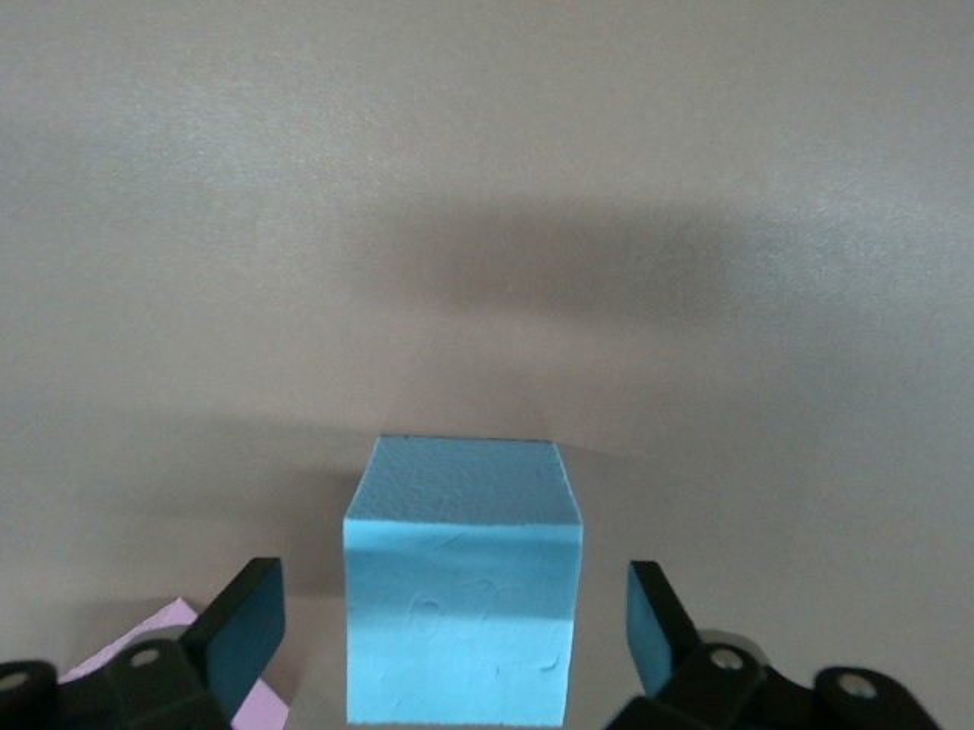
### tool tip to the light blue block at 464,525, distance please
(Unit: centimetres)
about 3.4 centimetres

